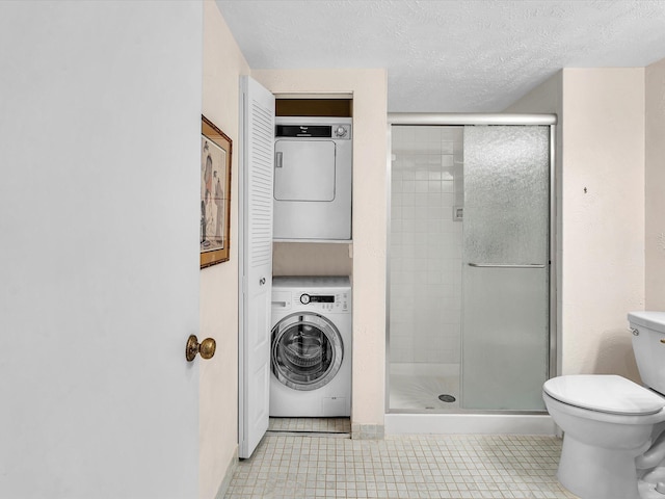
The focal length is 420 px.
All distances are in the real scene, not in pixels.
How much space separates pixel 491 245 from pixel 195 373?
233 cm

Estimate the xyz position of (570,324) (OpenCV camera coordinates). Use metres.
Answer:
(1.52, 0.48, 2.70)

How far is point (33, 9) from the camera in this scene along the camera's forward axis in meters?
0.42

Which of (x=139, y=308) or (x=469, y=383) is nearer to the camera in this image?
(x=139, y=308)

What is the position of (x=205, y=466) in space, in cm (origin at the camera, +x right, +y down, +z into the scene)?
(-54, 92, 179)

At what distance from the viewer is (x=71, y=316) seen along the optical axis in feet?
1.58

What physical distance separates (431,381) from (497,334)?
88 cm

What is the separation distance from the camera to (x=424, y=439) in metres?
2.70

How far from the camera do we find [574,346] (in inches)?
106

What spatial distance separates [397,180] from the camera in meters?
3.75

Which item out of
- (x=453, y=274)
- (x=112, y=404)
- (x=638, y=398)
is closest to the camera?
(x=112, y=404)

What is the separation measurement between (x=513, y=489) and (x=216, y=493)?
1.47 meters

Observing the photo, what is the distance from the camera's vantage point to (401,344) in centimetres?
384

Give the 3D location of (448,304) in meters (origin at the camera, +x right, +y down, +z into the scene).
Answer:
(1.04, 0.49, 3.79)

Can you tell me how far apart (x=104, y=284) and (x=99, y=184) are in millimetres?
127

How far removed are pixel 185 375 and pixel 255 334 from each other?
1.65 m

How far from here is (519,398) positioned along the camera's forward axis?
2.80 m

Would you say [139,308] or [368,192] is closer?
[139,308]

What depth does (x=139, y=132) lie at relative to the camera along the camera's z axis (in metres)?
0.64

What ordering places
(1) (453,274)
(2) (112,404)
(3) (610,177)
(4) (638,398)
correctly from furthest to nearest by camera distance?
(1) (453,274), (3) (610,177), (4) (638,398), (2) (112,404)

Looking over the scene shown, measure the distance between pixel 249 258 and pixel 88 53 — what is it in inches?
74.1

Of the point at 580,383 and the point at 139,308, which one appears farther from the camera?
the point at 580,383

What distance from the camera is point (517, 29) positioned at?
2.16m
